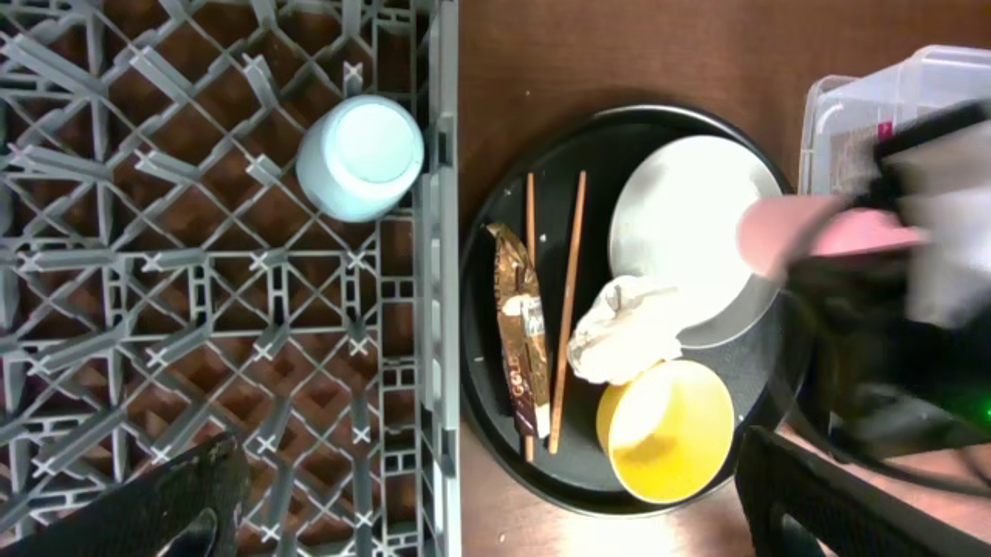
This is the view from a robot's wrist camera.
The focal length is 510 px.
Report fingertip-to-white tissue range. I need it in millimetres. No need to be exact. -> 313 mm.
